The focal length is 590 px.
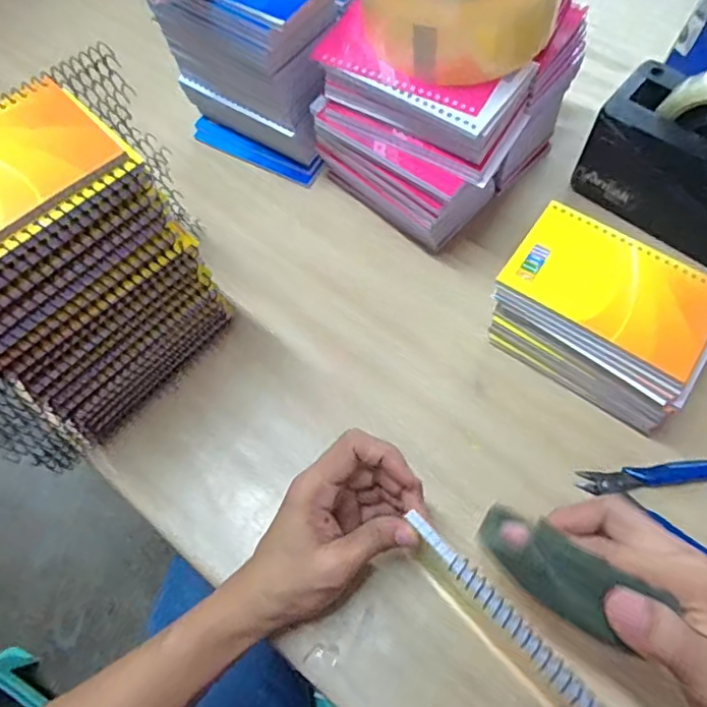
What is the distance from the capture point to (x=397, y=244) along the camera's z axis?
0.534m

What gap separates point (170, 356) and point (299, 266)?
13.8 centimetres

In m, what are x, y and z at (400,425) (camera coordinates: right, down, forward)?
(0.036, 0.055, 0.452)

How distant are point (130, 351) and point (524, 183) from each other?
1.255ft

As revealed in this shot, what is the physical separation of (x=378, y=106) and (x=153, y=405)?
29.0cm

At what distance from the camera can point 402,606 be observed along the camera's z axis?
15.95 inches

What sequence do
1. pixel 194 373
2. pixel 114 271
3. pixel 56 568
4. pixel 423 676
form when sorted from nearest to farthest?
pixel 114 271, pixel 423 676, pixel 194 373, pixel 56 568

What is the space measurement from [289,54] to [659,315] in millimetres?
334

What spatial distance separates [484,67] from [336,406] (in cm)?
27.2

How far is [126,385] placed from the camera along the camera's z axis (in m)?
0.431

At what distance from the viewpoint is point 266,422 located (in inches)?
17.90

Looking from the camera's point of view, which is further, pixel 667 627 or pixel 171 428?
pixel 171 428

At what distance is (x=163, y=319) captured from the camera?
1.366 feet

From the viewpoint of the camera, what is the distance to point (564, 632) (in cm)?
38.8

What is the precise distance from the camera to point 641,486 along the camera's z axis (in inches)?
16.69

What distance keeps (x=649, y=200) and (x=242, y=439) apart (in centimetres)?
38.8

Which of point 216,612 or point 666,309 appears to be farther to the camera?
point 666,309

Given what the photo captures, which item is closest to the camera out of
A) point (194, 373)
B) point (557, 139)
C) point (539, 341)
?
point (539, 341)

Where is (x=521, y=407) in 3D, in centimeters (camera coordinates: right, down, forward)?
(13.0, 4.1, 45.9)

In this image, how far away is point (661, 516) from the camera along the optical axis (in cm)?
41.6

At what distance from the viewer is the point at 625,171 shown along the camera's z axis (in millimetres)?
487

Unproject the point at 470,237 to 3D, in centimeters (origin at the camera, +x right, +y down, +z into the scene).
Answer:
(10.8, -10.8, 53.6)

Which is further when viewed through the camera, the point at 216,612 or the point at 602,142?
the point at 602,142
